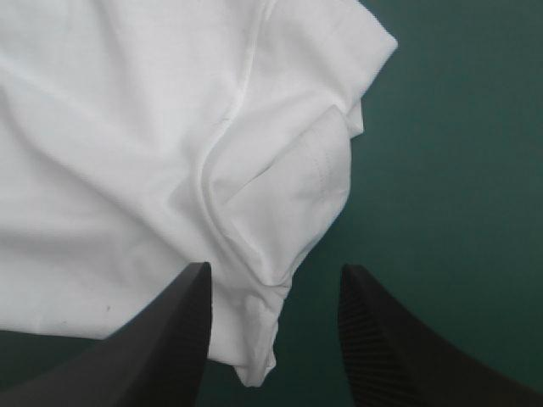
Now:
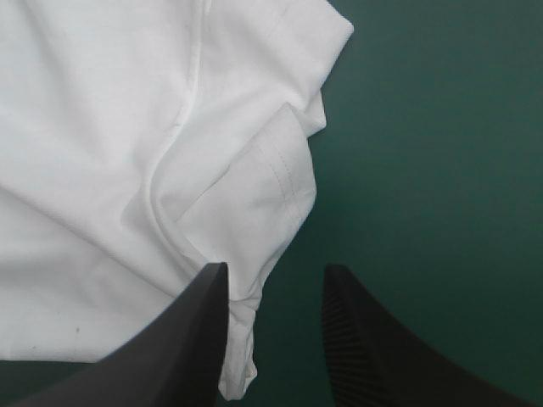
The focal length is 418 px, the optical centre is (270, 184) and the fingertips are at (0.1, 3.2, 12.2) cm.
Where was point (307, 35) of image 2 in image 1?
[355, 47]
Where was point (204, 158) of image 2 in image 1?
[251, 150]
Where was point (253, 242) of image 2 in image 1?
[291, 231]
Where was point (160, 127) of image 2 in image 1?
[210, 120]
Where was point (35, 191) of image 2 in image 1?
[88, 170]
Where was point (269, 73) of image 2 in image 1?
[317, 78]
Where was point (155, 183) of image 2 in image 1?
[206, 169]
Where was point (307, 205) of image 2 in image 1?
[341, 203]
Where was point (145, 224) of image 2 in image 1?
[193, 206]
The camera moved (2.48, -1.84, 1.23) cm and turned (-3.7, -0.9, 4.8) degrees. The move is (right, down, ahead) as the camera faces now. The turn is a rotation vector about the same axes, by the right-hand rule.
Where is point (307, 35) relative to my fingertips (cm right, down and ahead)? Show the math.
Match in image 1: (355, 47)
Lens distortion: small
With the camera's turn undone = (355, 47) rotated by (3.7, 0.9, -4.8) degrees = (351, 9)
Shift in x = 351 - 307 = 44 px
Pixels from centre = 351 - 270 = 81 px
Depth = (focal length * move right - pixels from centre * move ahead) / shift = (418 * 2.48 - 81 * 1.23) / 44 = (1036.64 - 99.63) / 44 = 937.01 / 44 = 21.3 cm
Right of the camera = (x - centre x) * depth / focal length = (307 - 270) * 21.3 / 418 = 1.9 cm
Down from the camera = (y - centre y) * depth / focal length = (35 - 184) * 21.3 / 418 = -7.6 cm
From the fingertips = (right, down, depth) - fingertips = (1.9, -7.6, 21.3) - (0.1, 3.2, 12.2) = (1.8, -10.8, 9.1) cm
Would the fingertips close on that exact spot? no
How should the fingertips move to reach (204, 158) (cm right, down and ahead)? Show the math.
Match in image 1: (251, 150)
Lens distortion: small
With the camera's turn undone = (251, 150) rotated by (3.7, 0.9, -4.8) degrees = (254, 124)
Shift in x = 254 - 204 = 50 px
Pixels from centre = 254 - 270 = -16 px
Depth = (focal length * move right - pixels from centre * move ahead) / shift = (418 * 2.48 - (-16) * 1.23) / 50 = (1036.64 - (-19.68)) / 50 = 1056.32 / 50 = 21.1 cm
Right of the camera = (x - centre x) * depth / focal length = (204 - 270) * 21.1 / 418 = -3.3 cm
Down from the camera = (y - centre y) * depth / focal length = (158 - 184) * 21.1 / 418 = -1.3 cm
From the fingertips = (right, down, depth) - fingertips = (-3.3, -1.3, 21.1) - (0.1, 3.2, 12.2) = (-3.4, -4.5, 8.9) cm
Would the fingertips close on that exact spot? no
